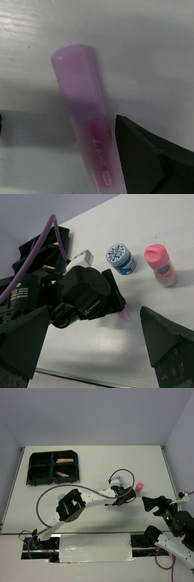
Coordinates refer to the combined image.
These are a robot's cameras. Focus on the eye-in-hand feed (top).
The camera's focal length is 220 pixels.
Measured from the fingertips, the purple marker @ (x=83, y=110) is twenty-two millimetres away.
